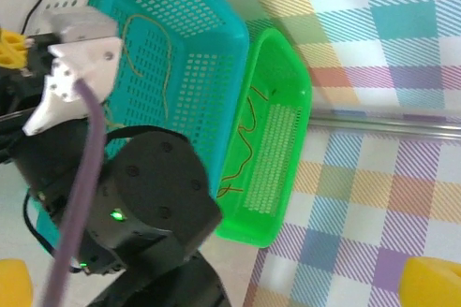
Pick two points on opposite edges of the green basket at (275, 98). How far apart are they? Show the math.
Real size ≈ 37.9 cm
Edges: (244, 243), (288, 43)
Size in the image = √((288 − 244)² + (243 − 43)²) = 205 px
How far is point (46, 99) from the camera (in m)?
0.225
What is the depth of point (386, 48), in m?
0.645
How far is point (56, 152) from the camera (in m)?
0.243
